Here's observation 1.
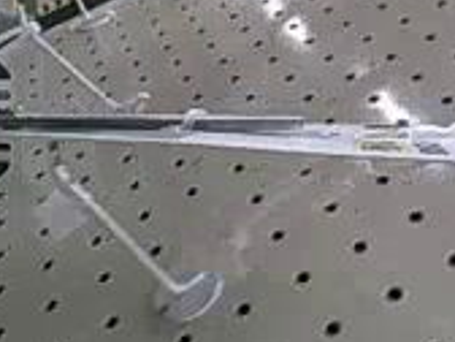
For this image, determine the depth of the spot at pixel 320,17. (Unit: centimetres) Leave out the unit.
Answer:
42.1
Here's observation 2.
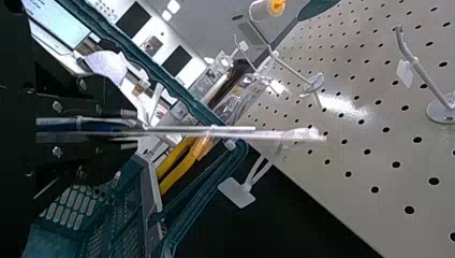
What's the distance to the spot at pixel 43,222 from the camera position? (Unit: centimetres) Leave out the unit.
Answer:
29.8
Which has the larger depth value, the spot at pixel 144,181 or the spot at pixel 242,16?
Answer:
spot at pixel 242,16
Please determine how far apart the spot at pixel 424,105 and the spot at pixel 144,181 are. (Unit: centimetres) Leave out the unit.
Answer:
31.7
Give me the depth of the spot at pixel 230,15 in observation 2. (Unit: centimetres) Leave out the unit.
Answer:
416.8
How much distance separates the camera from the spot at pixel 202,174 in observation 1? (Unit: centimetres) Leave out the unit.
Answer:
33.9
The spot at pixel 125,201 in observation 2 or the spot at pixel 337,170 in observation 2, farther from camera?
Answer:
spot at pixel 125,201 in observation 2
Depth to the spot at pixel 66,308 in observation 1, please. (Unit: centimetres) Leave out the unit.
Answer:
30.1
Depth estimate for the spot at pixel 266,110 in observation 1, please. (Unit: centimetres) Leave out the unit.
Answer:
36.3
